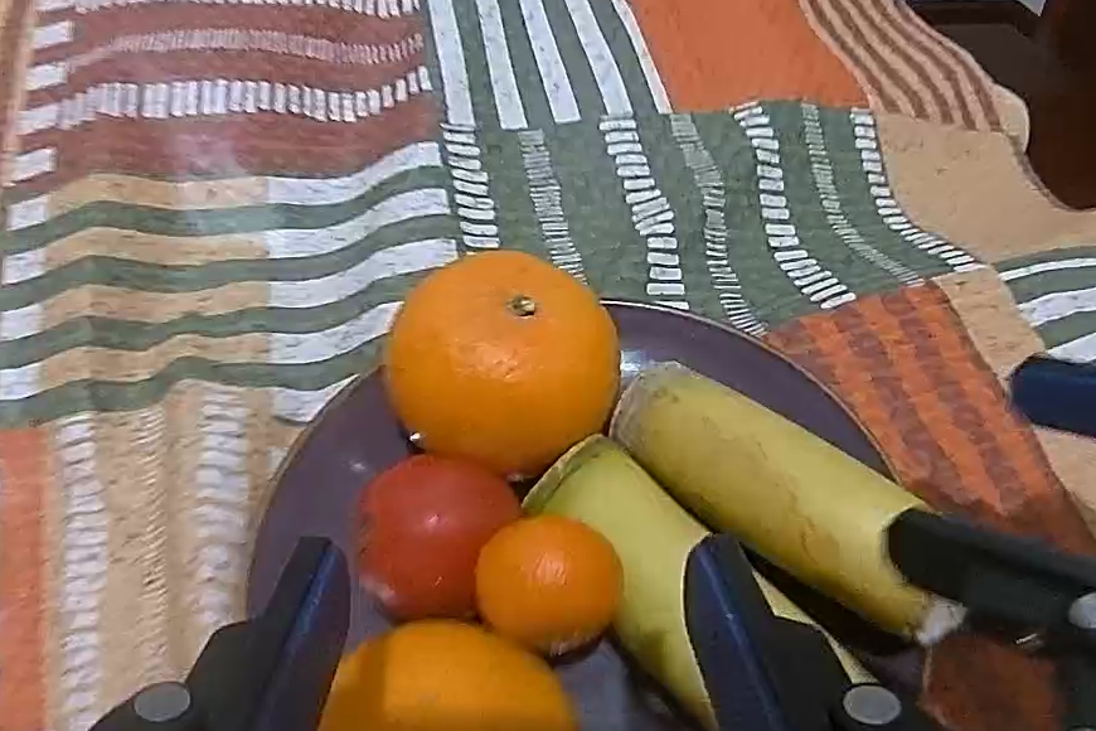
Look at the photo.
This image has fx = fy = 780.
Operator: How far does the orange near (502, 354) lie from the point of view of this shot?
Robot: The camera is 20.0 cm from the orange near (502, 354).
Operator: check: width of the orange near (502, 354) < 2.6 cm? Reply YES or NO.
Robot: NO
